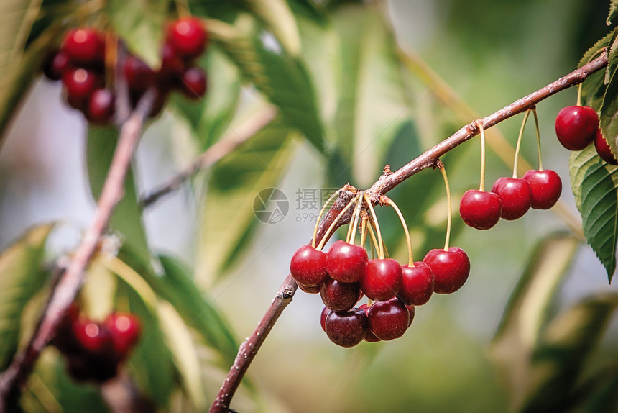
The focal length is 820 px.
open gripper how much for the red cherry at (448, 268) (cm)? Digits only. 2.1
I need the width of the cluster of cherries at (374, 284). (Unit: cm) Digits only. 7.4
the depth at the cluster of cherries at (374, 284) (cm)? Digits only. 36.5
distance from camera to the red cherry at (448, 268) (cm)? Digits only. 38.0
Measure how far the red cherry at (448, 268) and the cluster of cherries at (374, 284) are from each other. (Unit: cm) Digits only. 3.9
